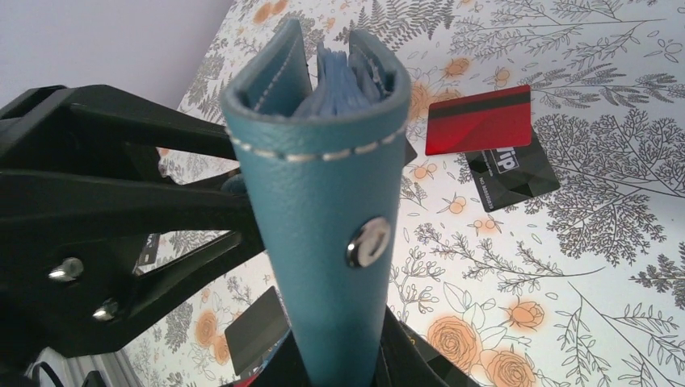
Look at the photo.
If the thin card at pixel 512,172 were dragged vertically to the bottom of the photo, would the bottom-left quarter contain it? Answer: no
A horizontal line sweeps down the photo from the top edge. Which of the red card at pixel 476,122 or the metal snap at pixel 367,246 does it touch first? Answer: the red card
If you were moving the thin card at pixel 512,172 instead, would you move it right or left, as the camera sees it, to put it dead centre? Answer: left
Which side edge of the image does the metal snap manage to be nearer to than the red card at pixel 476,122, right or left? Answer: left
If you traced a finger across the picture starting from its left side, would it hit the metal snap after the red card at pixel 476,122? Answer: no
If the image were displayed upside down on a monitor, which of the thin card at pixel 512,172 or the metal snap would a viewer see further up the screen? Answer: the metal snap
